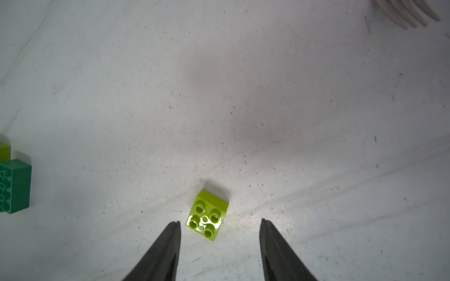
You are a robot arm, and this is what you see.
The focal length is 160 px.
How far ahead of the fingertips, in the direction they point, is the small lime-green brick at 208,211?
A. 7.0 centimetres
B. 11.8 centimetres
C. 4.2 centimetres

C

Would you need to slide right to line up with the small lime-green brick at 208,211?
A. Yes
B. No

B

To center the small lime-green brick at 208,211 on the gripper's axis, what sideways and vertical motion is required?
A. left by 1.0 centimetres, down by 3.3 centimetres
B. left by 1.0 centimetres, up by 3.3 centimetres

A

